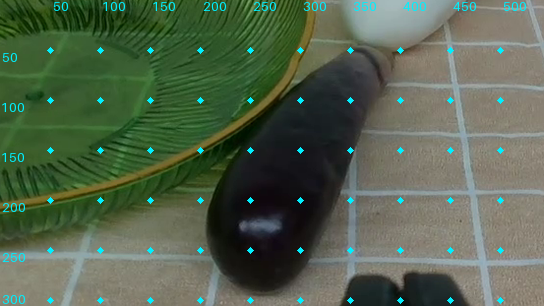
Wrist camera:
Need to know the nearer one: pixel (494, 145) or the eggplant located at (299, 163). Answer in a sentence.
The eggplant located at (299, 163) is closer to the camera.
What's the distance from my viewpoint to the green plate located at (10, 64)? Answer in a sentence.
The green plate located at (10, 64) sits about 43.4 centimeters away.
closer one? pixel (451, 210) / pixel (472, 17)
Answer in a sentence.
Pixel (451, 210) is in front.
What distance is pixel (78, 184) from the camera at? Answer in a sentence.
The depth is 36.2 centimeters.
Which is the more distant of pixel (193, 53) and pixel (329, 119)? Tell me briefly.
Pixel (193, 53), I'd say.
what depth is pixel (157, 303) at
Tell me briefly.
Somewhere near 31.1 centimeters.
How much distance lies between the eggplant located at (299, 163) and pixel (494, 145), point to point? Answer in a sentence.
They're about 10.8 centimeters apart.
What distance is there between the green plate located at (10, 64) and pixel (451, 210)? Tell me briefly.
About 22.2 centimeters, straight-line.
